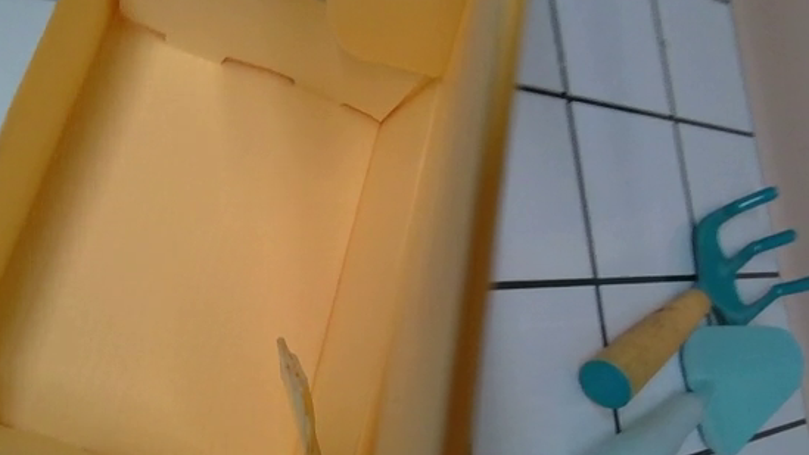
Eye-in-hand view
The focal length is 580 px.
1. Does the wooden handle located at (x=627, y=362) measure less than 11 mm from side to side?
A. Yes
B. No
B
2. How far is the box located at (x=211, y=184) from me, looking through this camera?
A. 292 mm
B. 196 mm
B
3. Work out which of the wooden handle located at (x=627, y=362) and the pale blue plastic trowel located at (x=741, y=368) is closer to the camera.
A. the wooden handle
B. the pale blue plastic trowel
A
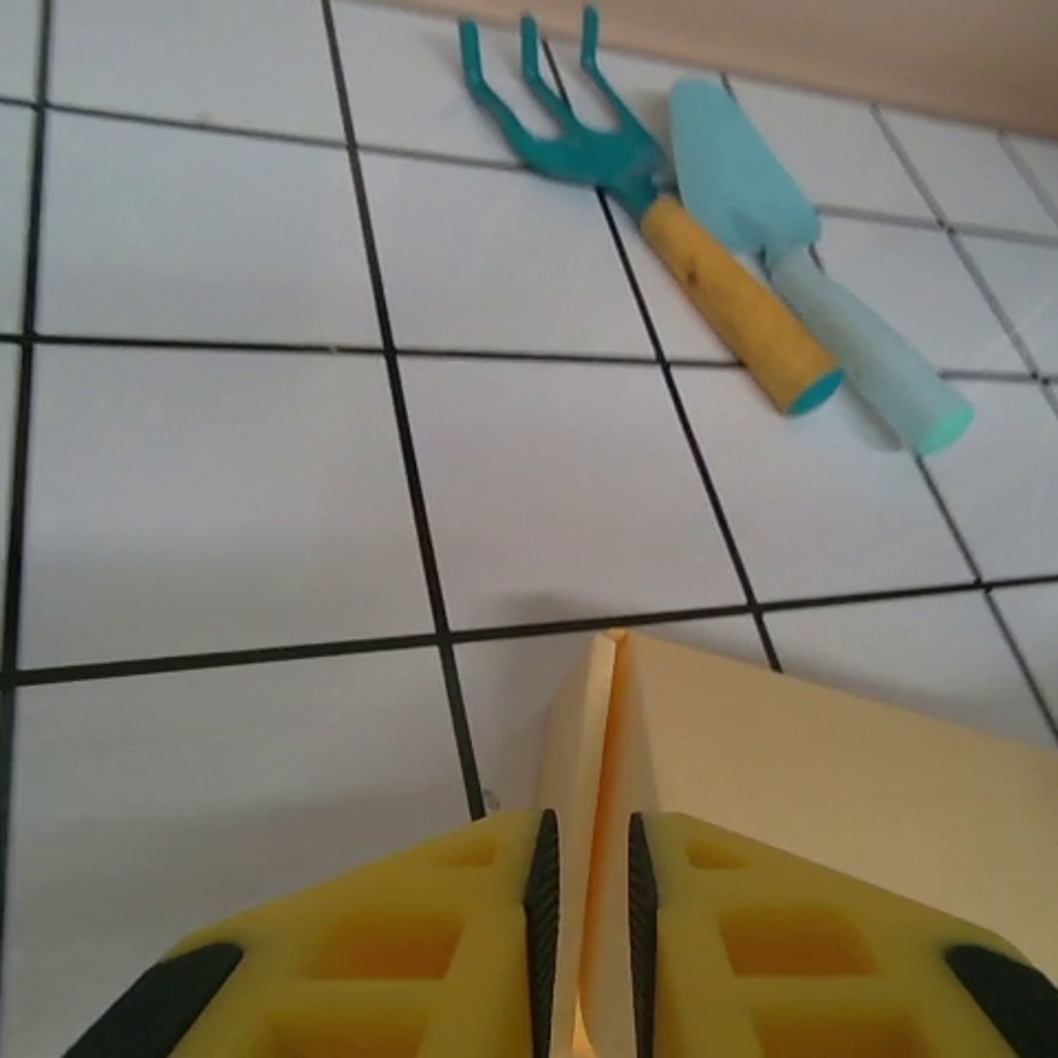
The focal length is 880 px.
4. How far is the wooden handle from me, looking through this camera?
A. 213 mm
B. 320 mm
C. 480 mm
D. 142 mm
B
